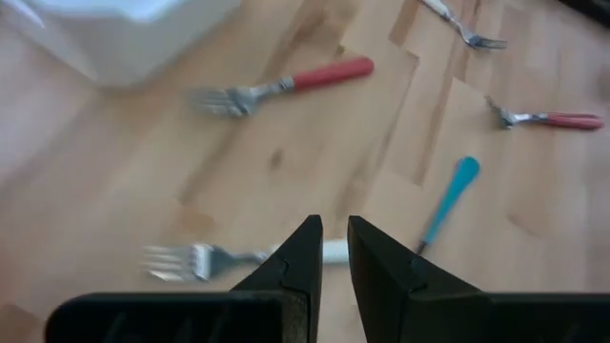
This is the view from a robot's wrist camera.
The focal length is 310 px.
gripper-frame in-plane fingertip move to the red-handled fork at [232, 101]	left by 75 mm, up by 24 mm
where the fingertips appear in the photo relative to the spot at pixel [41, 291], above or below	above
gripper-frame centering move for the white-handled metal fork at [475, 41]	right by 196 mm, up by 81 mm
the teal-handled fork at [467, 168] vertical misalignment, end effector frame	down by 40 mm
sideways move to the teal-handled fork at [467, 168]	right by 144 mm
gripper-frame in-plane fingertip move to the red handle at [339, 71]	right by 20 mm, up by 47 mm
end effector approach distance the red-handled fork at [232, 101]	171 mm
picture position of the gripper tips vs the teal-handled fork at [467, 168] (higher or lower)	lower
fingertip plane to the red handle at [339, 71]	218 mm
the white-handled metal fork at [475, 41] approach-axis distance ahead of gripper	315 mm
